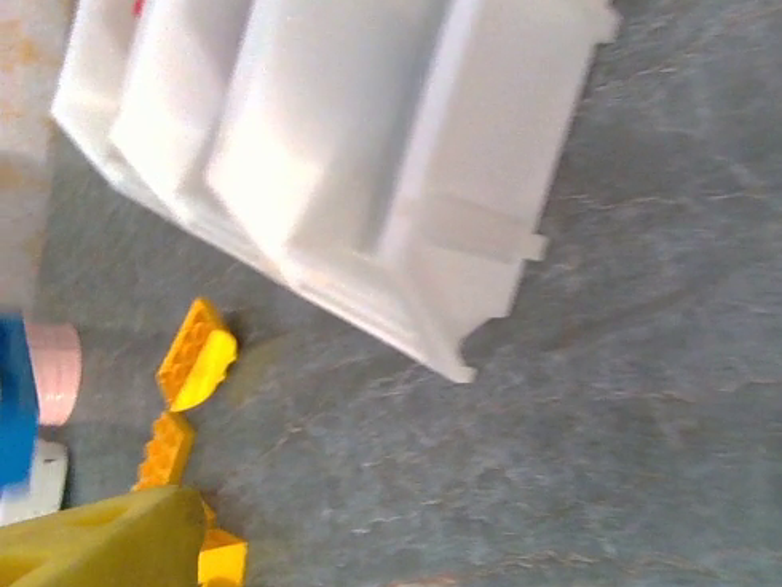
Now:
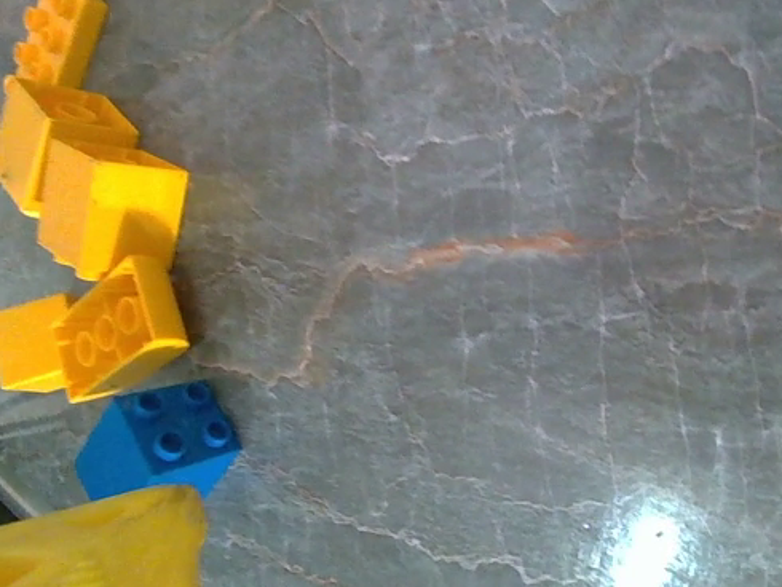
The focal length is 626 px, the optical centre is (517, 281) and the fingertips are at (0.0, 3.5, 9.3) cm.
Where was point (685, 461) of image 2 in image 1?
out of view
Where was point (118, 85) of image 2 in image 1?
[202, 483]
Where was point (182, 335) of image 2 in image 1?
out of view
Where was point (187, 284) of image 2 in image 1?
out of view
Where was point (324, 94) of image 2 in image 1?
[319, 491]
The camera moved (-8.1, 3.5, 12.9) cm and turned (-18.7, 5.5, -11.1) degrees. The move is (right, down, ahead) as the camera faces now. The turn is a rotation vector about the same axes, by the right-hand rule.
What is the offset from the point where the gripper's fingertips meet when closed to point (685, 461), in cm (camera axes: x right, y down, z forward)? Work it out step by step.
Match in image 1: out of view, so can't triangulate
Depth by eye: about 13.9 cm
Right of the camera = (x - centre x) * depth / focal length = (685 - 517) * 13.9 / 626 = 3.7 cm
Down from the camera = (y - centre y) * depth / focal length = (461 - 281) * 13.9 / 626 = 4.0 cm
Offset = (right, down, depth) - fingertips = (3.7, 4.0, 13.9) - (0.0, 3.5, 9.3) = (3.7, 0.5, 4.6) cm
If I closed now, would that point be between the fingertips? no
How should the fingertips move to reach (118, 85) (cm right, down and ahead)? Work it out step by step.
Match in image 1: (202, 483)
Lens distortion: small
Corrected for the turn = (202, 483) rotated by (18.7, -5.5, 11.1) degrees = (121, 208)
Disparity in y = 208 - 85 = 123 px
Pixels from centre = 208 - 281 = -73 px
Depth = (focal length * move down - pixels from centre * move ahead) / disparity = (626 * 3.5 - (-73) * 12.9) / 123 = (2191 - (-941.7)) / 123 = 3132.7 / 123 = 25.5 cm
Right of the camera: about -16.5 cm
Down from the camera: about -8.1 cm
Offset = (right, down, depth) - fingertips = (-16.5, -8.1, 25.5) - (0.0, 3.5, 9.3) = (-16.5, -11.6, 16.2) cm
If I closed now, would that point be between the fingertips? no
